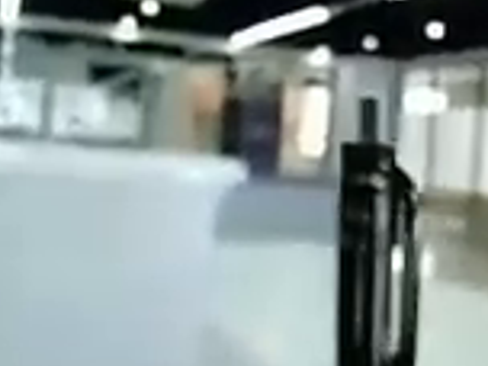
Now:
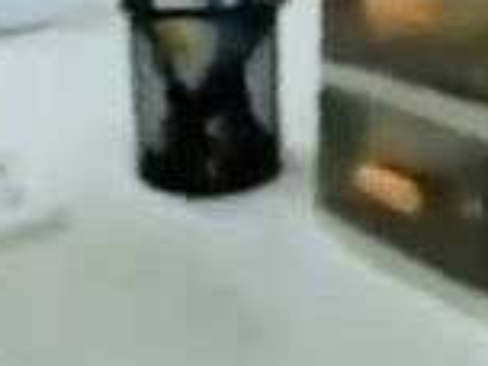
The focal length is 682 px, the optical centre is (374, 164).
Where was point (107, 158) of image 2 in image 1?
out of view
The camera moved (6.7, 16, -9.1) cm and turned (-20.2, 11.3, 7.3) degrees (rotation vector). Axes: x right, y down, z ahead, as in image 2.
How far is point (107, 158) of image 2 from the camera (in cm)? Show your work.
Match in image 1: out of view, so can't triangulate
Estimated depth ≈ 42.8 cm
